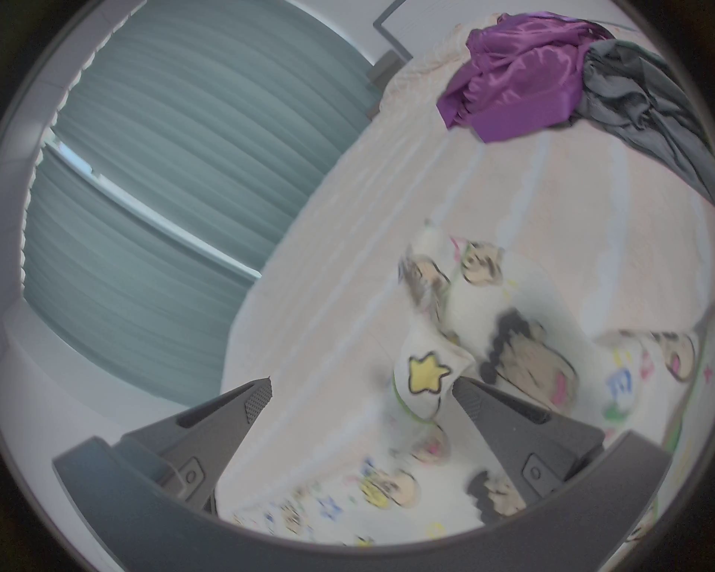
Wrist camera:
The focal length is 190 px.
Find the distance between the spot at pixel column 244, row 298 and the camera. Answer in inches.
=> 50
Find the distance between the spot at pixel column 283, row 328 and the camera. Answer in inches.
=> 14
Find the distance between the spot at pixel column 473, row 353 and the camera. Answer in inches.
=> 4
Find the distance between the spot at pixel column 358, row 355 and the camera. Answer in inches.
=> 7
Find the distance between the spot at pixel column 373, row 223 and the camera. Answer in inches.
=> 11
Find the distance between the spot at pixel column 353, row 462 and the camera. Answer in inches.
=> 5
